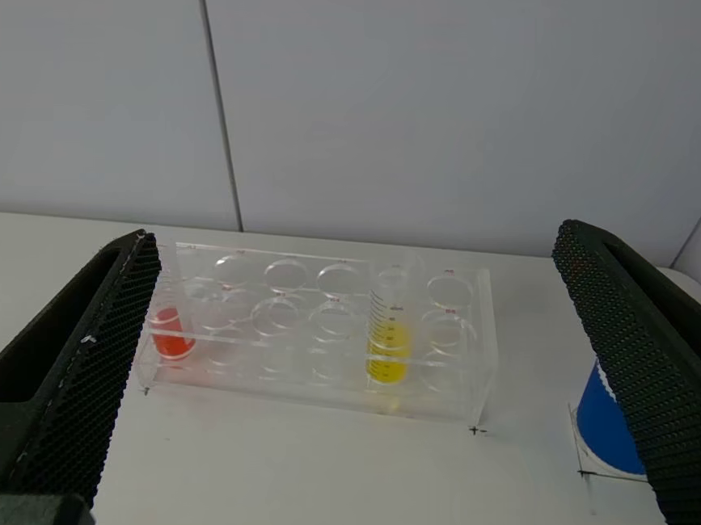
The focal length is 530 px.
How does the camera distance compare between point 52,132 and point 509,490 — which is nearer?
point 509,490

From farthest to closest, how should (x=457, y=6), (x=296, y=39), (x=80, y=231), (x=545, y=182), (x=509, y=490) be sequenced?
1. (x=80, y=231)
2. (x=545, y=182)
3. (x=296, y=39)
4. (x=457, y=6)
5. (x=509, y=490)

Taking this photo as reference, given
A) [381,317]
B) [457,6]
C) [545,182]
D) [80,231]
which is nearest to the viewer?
[381,317]

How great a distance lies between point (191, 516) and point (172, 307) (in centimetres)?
13.2

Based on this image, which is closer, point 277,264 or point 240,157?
point 277,264

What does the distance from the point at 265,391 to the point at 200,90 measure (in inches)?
9.36

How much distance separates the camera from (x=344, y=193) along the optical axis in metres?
0.467

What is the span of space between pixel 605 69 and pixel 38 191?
503 millimetres

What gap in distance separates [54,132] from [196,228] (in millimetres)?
149

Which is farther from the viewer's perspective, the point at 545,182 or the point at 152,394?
the point at 545,182

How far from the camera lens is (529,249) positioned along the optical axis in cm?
49.1

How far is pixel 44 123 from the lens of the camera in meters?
0.443

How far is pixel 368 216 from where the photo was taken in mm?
482

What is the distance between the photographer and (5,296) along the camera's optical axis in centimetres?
43.1

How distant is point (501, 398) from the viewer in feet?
1.227

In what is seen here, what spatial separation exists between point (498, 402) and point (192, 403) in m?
0.214

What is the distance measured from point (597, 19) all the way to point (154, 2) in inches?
11.84

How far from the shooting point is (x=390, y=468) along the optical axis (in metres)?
0.335

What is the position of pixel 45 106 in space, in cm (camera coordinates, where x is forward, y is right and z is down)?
(43.1, -26.0, -13.4)

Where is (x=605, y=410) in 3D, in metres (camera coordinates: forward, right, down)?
(0.308, 0.144, 0.084)

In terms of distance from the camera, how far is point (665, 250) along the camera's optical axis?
47.9cm

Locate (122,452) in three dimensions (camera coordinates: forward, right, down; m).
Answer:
(0.335, -0.150, 0.125)

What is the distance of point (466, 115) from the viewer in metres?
0.407
